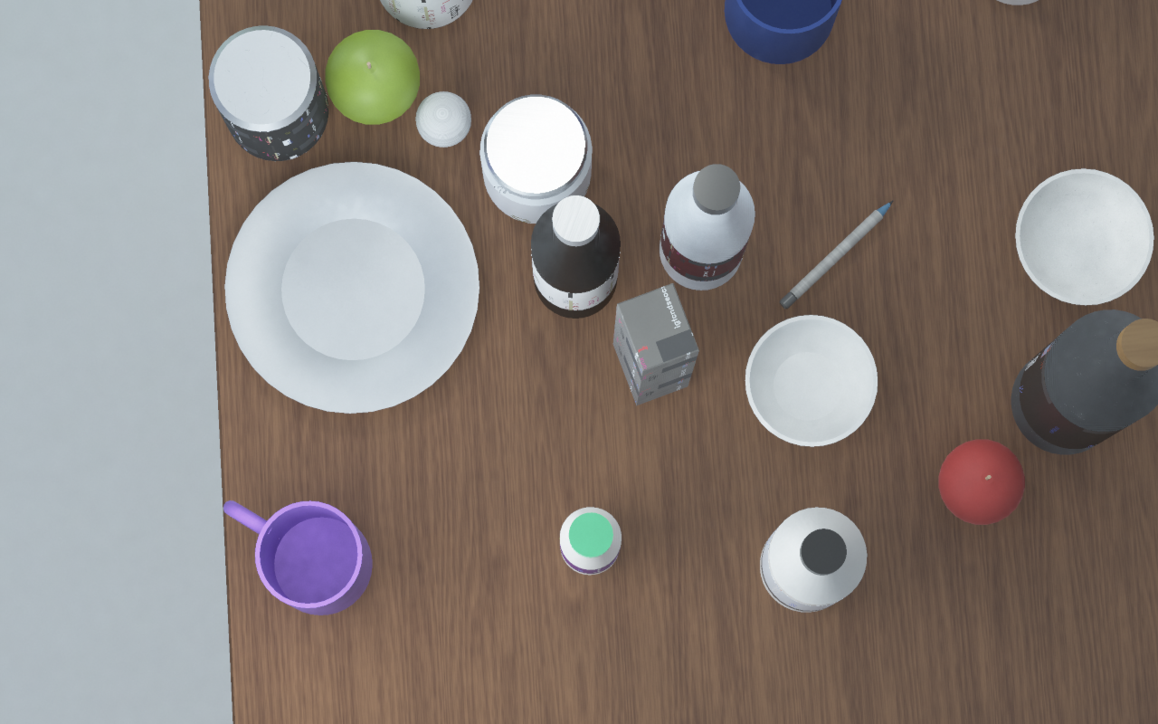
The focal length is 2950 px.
How far is the plate at (352, 287) from where the picture was taken? In m, please.
2.10
Let me know the depth of the can at (269, 92). In m, please.
2.01
Give the depth of the bottle at (575, 257) relative to the camera. In m, please.
1.93
Looking at this photo, what's the depth of pixel (693, 258)? In m, please.
1.98
If you measured from the camera, would pixel (214, 529) or the bowl at (811, 380) be closer?
bowl at (811, 380)
Between pixel (501, 183) and the bowl at (811, 380), what's the distance? In m, please.
0.27
